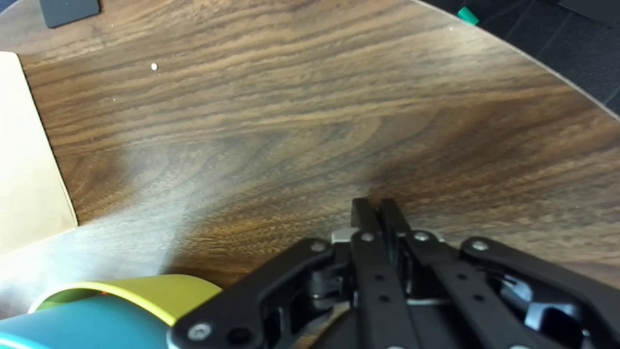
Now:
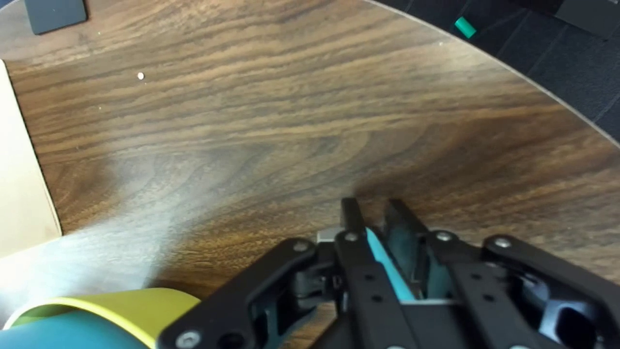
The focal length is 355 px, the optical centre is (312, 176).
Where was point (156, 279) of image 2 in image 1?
[171, 267]
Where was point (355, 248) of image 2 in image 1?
on the gripper
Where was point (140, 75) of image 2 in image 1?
[154, 66]
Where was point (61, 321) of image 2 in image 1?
[85, 305]
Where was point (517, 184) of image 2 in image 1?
[526, 165]
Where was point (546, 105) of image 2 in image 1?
[555, 87]
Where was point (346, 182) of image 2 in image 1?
[358, 166]
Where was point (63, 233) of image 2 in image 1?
[79, 224]
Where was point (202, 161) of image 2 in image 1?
[216, 149]
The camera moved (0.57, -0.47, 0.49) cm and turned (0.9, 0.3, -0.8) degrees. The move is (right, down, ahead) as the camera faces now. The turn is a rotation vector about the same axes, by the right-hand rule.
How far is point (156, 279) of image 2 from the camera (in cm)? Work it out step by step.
In image 1: (171, 267)
Lens distortion: small
Corrected for the turn = (171, 267) rotated by (-0.9, -0.3, 0.8) degrees = (167, 271)
Shift in x = 167 − 156 = 11 px
Pixels from centre = 167 − 312 = -145 px
Depth = (focal length × move right − pixels from centre × move ahead) ÷ shift = (355 × 0.57 − (-145) × 0.49) ÷ 11 = (202.35 − (-71.05)) ÷ 11 = 273.4 ÷ 11 = 24.9 cm
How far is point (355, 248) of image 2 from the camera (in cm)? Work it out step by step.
In image 1: it moves with the camera, so can't triangulate
Estimated depth ≈ 11.8 cm
